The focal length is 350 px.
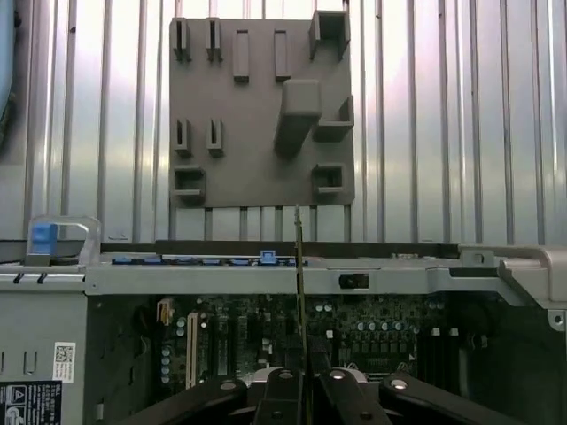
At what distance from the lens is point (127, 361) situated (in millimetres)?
296

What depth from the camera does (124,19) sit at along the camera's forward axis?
402 mm

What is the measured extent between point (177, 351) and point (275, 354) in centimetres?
10.3

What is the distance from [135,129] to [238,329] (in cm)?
25.1

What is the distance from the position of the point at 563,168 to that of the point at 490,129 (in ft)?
0.34

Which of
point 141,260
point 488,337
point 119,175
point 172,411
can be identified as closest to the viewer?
point 172,411

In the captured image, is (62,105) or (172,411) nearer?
(172,411)

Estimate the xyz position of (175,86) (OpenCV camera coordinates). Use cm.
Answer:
(-12.0, -14.9, 39.5)

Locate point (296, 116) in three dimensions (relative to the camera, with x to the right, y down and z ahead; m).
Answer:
(0.011, -0.076, 0.264)

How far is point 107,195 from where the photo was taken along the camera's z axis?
389 millimetres

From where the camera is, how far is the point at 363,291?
23.2cm

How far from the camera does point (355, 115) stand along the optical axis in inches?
16.28

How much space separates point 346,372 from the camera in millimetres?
117

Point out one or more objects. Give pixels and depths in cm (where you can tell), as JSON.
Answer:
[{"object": "gray holder plate", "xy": [256, 133], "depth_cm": 39.8}, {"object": "motherboard", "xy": [354, 333], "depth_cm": 37.9}, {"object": "ram", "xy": [298, 258]}]

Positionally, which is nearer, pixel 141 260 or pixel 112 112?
pixel 141 260

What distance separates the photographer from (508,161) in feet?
1.38

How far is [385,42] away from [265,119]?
17.8 cm

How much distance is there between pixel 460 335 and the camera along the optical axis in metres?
0.38
